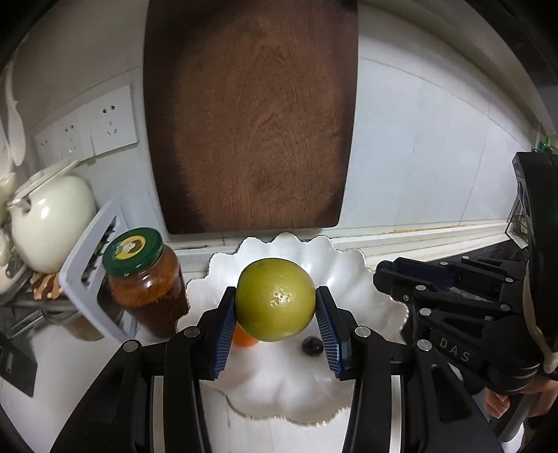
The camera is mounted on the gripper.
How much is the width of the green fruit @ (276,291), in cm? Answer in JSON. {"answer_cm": 4.2}
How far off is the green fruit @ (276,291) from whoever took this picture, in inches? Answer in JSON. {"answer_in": 4.0}
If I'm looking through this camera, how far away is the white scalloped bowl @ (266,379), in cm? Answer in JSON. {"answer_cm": 21.7}
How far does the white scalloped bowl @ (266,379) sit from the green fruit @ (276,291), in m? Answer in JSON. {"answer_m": 0.187}
